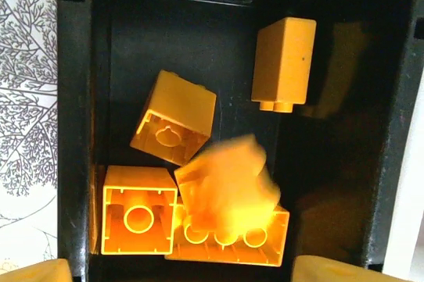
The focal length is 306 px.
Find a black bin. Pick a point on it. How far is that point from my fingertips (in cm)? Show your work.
Where the fingertips would meet: at (182, 271), depth ≈ 9.4 cm
Black bin: at (76, 129), depth ≈ 8.9 cm
Forward = object depth - fingertip depth = 8.9 - 9.4 = -0.5 cm
Right of the fingertips ≈ -3.1 cm
Down from the fingertips ≈ -4.3 cm
Total distance = sqrt(forward^2 + right^2 + down^2) = sqrt((-0.5)^2 + (-3.1)^2 + (-4.3)^2) = 5.3 cm
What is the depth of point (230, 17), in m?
0.162
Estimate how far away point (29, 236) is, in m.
0.172
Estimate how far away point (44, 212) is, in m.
0.171
